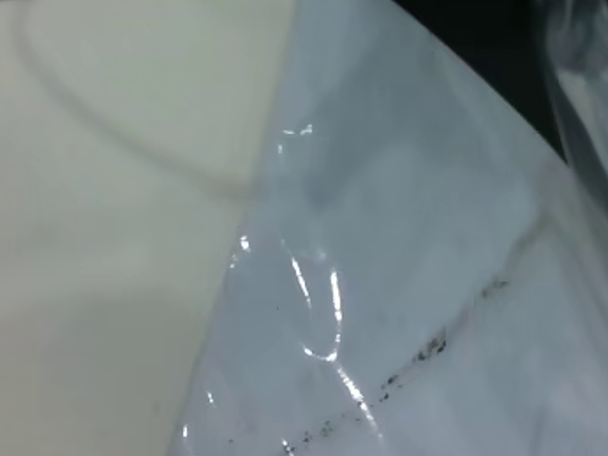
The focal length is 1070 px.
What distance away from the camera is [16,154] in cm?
35.2

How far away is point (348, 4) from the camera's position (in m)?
0.325

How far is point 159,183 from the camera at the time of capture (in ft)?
1.096

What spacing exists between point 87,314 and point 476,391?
0.122m

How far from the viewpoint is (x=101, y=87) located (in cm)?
34.8

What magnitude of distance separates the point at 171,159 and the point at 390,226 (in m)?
0.075

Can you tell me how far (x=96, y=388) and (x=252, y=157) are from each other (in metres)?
0.083

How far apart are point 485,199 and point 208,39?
105mm

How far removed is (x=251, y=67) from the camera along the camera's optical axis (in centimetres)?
33.3

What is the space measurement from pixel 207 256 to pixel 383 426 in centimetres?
7.4

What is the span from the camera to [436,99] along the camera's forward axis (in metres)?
0.308

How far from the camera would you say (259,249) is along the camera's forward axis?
31.8 cm

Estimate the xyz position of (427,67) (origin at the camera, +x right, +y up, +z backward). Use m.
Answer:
(0.036, 0.047, -0.311)

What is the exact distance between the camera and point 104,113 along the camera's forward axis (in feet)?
1.134

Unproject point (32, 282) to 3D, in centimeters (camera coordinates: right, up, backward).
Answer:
(-8.5, -1.7, -34.0)

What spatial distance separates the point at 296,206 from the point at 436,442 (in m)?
0.079

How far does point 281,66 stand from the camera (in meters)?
0.329

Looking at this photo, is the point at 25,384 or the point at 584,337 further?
the point at 25,384

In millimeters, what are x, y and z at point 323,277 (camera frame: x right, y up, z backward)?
(6, -14, -309)
